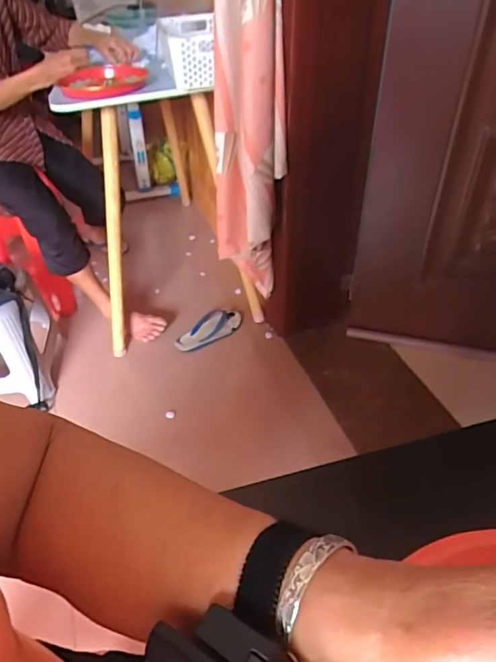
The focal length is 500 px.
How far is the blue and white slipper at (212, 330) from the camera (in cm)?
162.0
